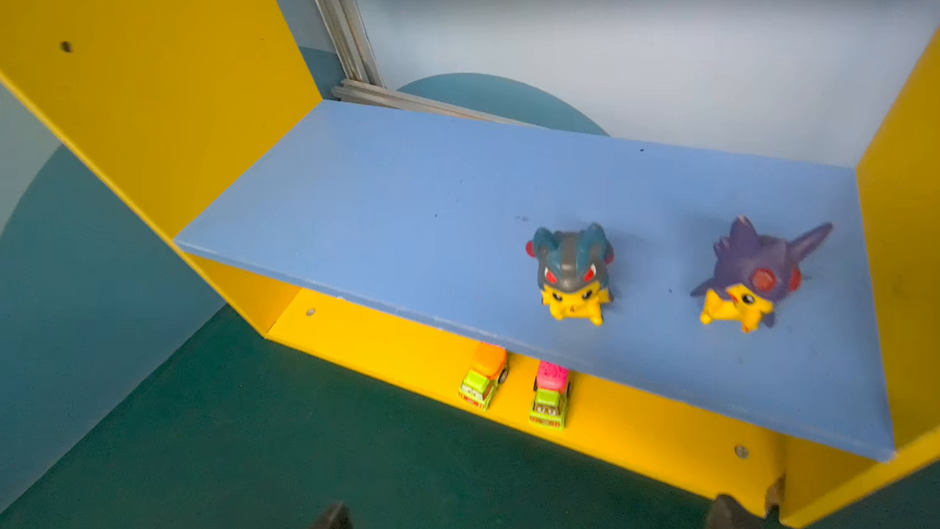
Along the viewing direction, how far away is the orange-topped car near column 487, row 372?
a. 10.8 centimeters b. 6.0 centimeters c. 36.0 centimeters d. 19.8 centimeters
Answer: c.
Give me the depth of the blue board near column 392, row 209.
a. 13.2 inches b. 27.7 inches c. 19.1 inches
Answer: a.
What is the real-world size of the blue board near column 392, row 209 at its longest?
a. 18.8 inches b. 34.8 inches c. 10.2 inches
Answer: a.
